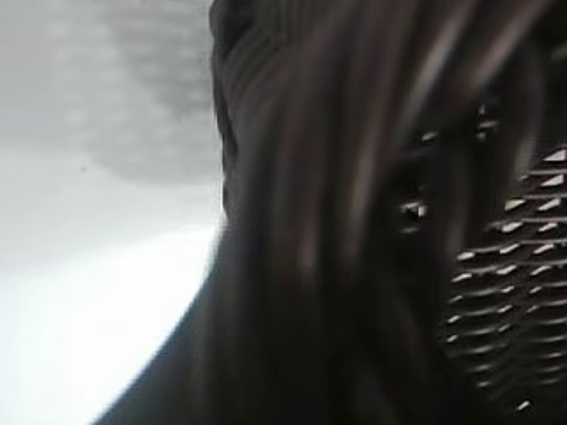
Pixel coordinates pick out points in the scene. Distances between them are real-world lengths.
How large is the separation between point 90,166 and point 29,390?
0.260 feet

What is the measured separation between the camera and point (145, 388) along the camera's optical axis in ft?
0.29

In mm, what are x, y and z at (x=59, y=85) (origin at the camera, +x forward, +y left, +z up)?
(234, 58, 33)

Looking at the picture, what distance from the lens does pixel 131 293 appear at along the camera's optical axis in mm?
277

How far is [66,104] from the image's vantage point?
0.778 feet

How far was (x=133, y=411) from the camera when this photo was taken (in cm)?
8.5

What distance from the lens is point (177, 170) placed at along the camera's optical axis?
257mm

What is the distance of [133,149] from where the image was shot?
0.816 feet

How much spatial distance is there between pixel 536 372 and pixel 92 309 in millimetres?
130

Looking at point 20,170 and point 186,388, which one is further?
point 20,170

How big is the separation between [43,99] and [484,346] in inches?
4.94

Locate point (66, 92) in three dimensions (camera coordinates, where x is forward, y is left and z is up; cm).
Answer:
(23.5, 5.6, 3.1)

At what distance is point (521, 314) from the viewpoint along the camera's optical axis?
0.678ft

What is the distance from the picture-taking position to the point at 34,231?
10.11 inches

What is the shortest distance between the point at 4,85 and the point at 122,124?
1.24 inches

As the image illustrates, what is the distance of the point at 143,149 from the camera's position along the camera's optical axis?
9.83 inches

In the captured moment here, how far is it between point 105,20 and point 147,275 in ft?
0.27

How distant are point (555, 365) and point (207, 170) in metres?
0.11

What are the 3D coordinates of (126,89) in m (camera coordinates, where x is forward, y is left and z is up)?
(0.237, 0.041, 0.032)
